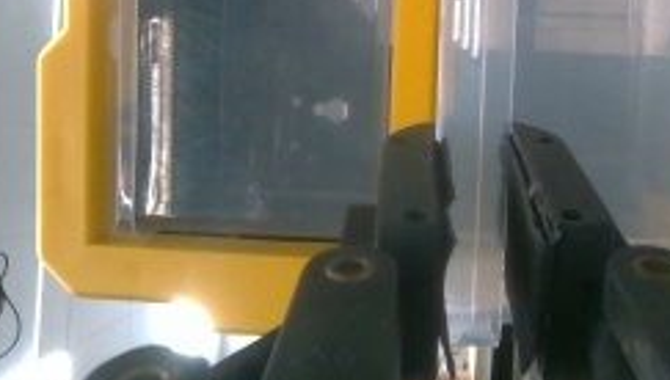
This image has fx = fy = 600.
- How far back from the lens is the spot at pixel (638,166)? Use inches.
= 6.2
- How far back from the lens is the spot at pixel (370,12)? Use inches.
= 6.7
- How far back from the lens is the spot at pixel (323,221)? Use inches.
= 7.2
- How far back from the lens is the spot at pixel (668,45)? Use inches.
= 5.9
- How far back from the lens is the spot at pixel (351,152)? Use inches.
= 7.0
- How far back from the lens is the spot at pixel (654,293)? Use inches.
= 2.5
